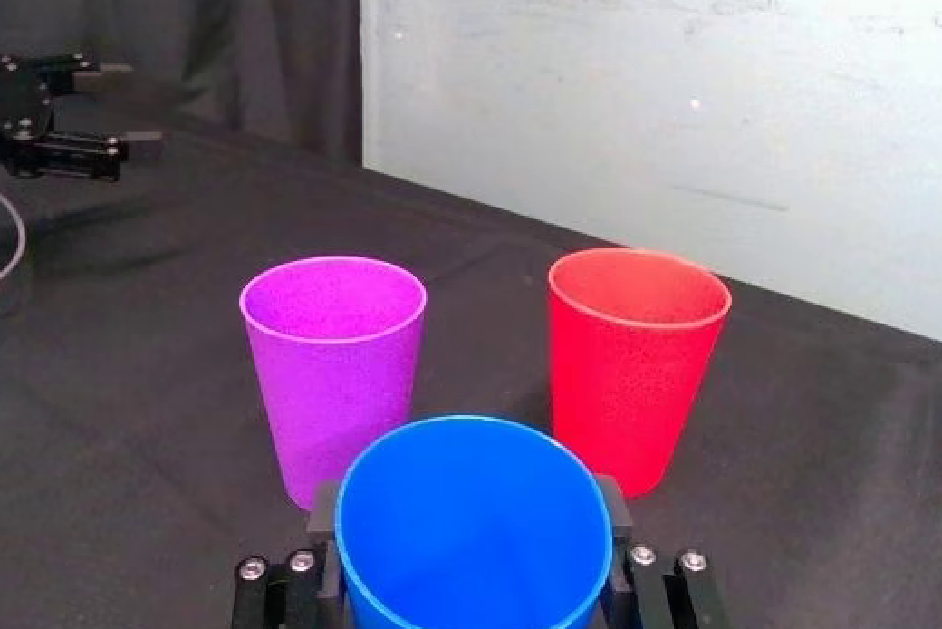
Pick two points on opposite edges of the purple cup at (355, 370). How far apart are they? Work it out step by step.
True size: about 5.5 cm
Edge pixels: (261, 394), (419, 355)
Size in the image = sqrt((419 - 261)^2 + (394 - 355)^2) = 163 px
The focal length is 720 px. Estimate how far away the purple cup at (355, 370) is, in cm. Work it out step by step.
Distance = focal length * true size / size in the image = 720 * 5.5 / 163 = 24.3 cm
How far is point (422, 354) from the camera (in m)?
0.366
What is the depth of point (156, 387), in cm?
33.4
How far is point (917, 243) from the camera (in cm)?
62.5
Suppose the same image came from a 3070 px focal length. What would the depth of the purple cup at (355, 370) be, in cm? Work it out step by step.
Distance = focal length * true size / size in the image = 3070 * 5.5 / 163 = 103.6 cm
